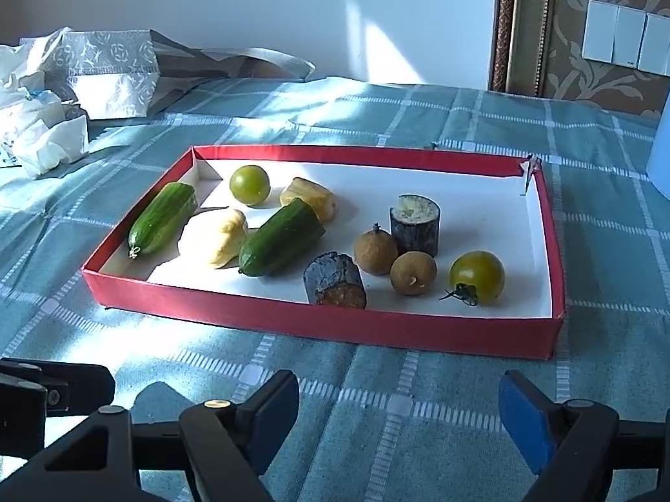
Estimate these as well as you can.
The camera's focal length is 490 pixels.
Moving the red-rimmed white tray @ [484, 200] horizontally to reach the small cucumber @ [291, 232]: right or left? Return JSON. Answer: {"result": "left"}
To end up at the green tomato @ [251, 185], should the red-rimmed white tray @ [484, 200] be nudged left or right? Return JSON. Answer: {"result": "left"}
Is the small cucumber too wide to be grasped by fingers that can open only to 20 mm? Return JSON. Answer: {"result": true}
